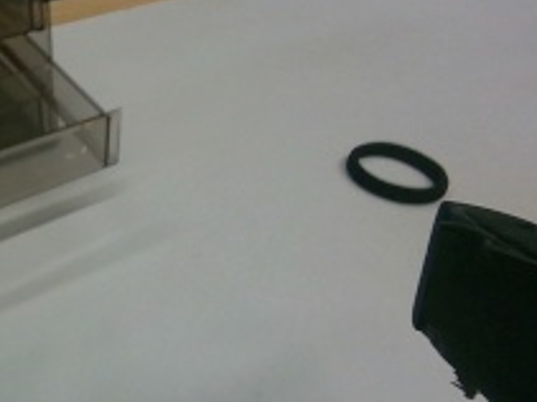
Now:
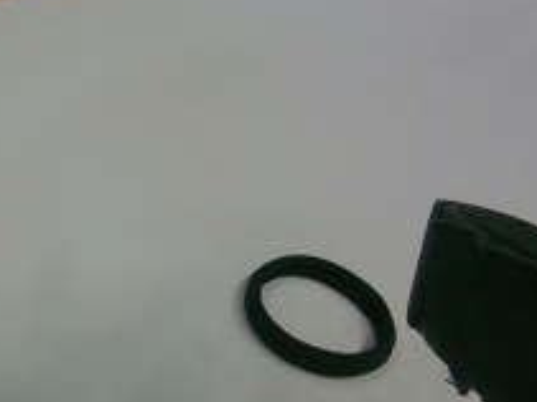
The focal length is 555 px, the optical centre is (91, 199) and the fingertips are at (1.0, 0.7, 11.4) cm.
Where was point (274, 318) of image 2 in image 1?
[365, 172]
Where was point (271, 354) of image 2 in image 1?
[361, 188]
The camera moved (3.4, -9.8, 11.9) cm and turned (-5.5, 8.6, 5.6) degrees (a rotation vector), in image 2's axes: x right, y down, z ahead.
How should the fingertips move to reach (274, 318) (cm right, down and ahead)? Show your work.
In image 1: (365, 172)
Lens distortion: small
With the camera's turn undone = (365, 172) rotated by (5.5, -8.6, -5.6) degrees = (264, 100)
Disparity in y = 100 − 318 = -218 px
Pixels from centre = 100 − 199 = -99 px
Depth = (focal length × move down − pixels from centre × move ahead) / disparity = (555 × (-9.8) − (-99) × 11.9) / (-218) = (-5439 − (-1178.1)) / (-218) = -4260.9 / (-218) = 19.5 cm
Right of the camera = (x − centre x) × depth / focal length = (274 − 91) × 19.5 / 555 = 6.4 cm
Down from the camera = (y − centre y) × depth / focal length = (318 − 199) × 19.5 / 555 = 4.2 cm
From the fingertips = (right, down, depth) − fingertips = (6.4, 4.2, 19.5) − (1.0, 0.7, 11.4) = (5.4, 3.5, 8.1) cm
Is that point where the fingertips would close? no
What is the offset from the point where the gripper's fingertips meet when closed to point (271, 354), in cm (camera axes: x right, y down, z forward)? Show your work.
In image 1: (361, 188)
Lens distortion: small
With the camera's turn undone = (361, 188) rotated by (5.5, -8.6, -5.6) degrees = (261, 115)
Disparity in y = 115 − 354 = -239 px
Pixels from centre = 115 − 199 = -84 px
Depth = (focal length × move down − pixels from centre × move ahead) / disparity = (555 × (-9.8) − (-84) × 11.9) / (-239) = (-5439 − (-999.6)) / (-239) = -4439.4 / (-239) = 18.6 cm
Right of the camera = (x − centre x) × depth / focal length = (271 − 91) × 18.6 / 555 = 6.0 cm
Down from the camera = (y − centre y) × depth / focal length = (354 − 199) × 18.6 / 555 = 5.2 cm
From the fingertips = (right, down, depth) − fingertips = (6.0, 5.2, 18.6) − (1.0, 0.7, 11.4) = (5.0, 4.5, 7.2) cm
Is that point where the fingertips would close? no
